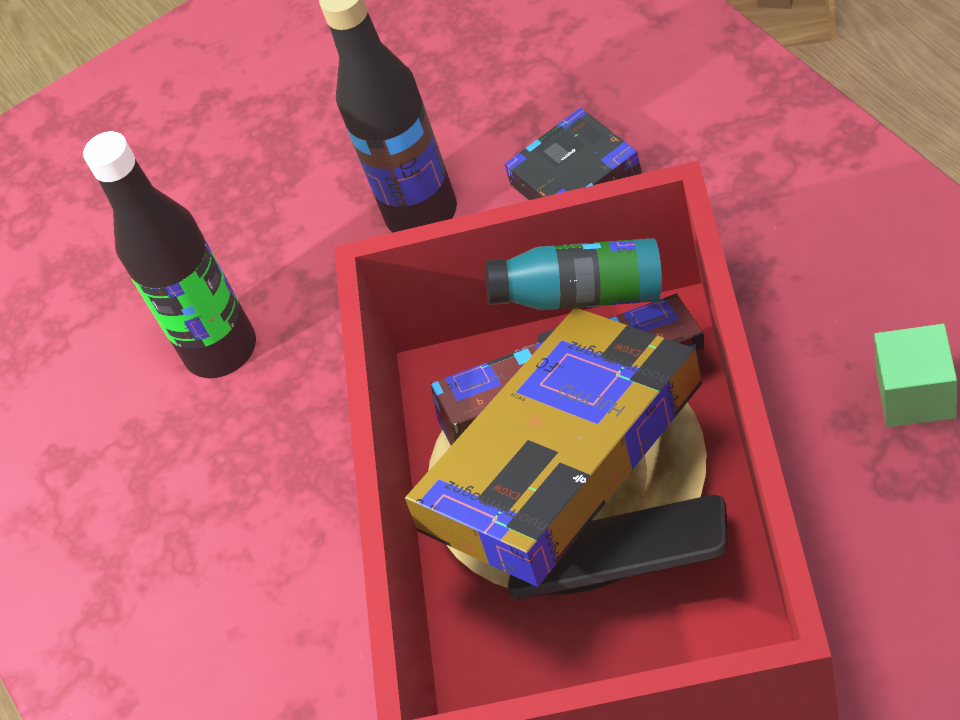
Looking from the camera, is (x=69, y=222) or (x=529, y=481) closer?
(x=529, y=481)

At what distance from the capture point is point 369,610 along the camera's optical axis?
104.7 cm

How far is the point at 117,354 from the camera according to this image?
1366mm

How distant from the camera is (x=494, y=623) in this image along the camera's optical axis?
3.794 feet

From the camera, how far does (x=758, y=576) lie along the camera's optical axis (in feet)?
3.723

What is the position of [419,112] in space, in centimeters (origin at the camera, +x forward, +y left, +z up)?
(128.2, 4.5, 18.2)

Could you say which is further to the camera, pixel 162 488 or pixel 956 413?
pixel 162 488

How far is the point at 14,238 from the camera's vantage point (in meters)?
1.464

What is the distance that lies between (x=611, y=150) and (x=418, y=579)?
381mm

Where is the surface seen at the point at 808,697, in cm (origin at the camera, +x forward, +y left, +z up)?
(100.7, -19.0, -19.5)

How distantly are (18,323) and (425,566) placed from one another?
1.423 feet

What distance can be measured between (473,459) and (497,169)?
36.9cm

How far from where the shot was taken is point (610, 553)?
111.8cm

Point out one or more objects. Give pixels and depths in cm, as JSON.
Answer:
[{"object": "bottle", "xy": [577, 275], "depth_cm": 114.7}, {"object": "phone", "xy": [637, 545], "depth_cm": 111.6}]

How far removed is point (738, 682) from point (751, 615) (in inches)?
5.68

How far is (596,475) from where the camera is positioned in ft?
3.504

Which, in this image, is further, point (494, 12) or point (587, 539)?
point (494, 12)

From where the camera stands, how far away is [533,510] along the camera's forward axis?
3.450 ft
